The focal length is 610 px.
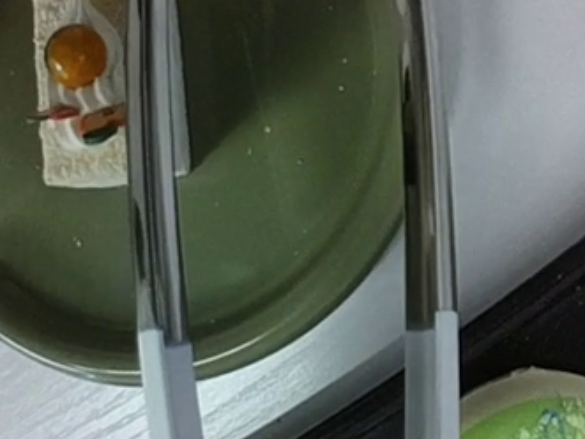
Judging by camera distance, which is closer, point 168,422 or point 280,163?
point 168,422

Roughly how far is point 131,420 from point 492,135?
0.425ft

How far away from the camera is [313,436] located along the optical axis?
13.6 centimetres

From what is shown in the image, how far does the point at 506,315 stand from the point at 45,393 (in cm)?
13.6

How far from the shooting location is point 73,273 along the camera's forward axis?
164 millimetres

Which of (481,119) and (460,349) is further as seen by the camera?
(481,119)

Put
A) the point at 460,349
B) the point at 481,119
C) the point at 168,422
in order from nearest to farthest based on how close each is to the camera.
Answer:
the point at 168,422 → the point at 460,349 → the point at 481,119

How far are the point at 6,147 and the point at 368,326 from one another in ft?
0.385

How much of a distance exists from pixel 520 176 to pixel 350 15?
6.1 centimetres

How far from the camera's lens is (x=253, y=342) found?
14.9 cm

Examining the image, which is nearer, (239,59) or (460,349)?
(460,349)

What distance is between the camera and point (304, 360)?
161 mm

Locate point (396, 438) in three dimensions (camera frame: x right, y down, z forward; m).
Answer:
(0.028, 0.060, 0.157)

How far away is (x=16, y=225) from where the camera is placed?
16.8cm

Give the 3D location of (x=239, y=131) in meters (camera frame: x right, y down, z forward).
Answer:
(-0.014, -0.022, 0.155)

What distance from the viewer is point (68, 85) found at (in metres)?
0.131

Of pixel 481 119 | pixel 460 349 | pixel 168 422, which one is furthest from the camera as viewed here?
pixel 481 119

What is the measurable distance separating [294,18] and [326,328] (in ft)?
0.268

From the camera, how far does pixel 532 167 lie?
15.0 centimetres

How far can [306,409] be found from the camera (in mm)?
161

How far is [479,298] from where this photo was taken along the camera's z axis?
0.153 m

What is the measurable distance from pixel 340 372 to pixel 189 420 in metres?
0.084

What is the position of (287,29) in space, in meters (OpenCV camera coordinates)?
(-0.002, -0.049, 0.153)
